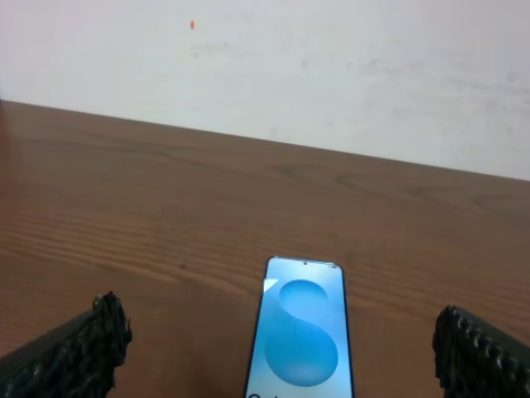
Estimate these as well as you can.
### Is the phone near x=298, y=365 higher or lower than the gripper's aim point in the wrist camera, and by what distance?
5.9 inches down

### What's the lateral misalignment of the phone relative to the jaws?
0.5 inches to the right

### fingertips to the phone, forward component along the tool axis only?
Approximately 4.3 inches

